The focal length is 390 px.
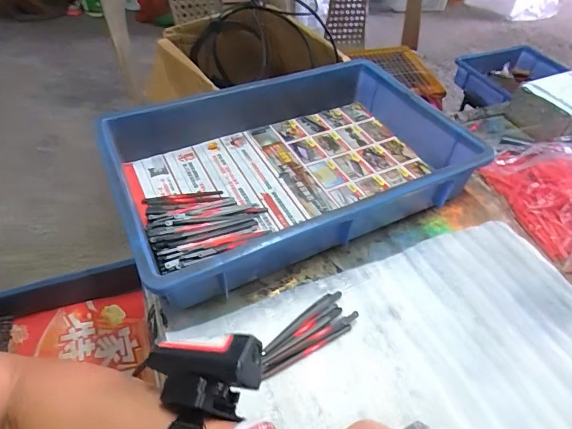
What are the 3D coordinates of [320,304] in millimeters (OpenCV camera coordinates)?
(36, 95, 417)

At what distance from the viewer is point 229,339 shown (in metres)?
0.25

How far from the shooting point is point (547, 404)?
13.85 inches

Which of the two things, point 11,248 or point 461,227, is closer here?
point 461,227

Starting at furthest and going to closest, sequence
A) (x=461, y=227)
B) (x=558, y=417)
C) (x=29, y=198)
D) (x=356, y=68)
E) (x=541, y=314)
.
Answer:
(x=29, y=198)
(x=356, y=68)
(x=461, y=227)
(x=541, y=314)
(x=558, y=417)

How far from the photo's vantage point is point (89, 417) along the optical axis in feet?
0.78

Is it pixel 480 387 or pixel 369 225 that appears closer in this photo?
pixel 480 387

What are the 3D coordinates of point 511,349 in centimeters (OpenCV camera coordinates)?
(22.0, 13.2, 38.5)

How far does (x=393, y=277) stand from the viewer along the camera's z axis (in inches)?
17.45

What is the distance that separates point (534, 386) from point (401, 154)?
0.35m

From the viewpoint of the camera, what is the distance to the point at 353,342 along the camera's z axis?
0.39 m

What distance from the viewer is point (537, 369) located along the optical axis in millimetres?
373

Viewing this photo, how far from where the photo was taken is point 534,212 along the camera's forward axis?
50.4 centimetres

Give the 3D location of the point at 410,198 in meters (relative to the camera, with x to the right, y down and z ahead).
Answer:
(0.146, -0.018, 0.465)

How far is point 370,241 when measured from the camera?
487mm

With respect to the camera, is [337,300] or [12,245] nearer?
[337,300]

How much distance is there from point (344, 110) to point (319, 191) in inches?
8.36

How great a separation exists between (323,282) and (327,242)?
45 millimetres

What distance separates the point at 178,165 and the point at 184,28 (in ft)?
1.27

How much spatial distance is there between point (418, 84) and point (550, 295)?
0.74 meters

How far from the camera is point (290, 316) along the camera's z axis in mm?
408

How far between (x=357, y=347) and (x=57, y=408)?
0.841 feet

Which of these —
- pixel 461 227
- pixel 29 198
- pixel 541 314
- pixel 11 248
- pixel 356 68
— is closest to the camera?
pixel 541 314
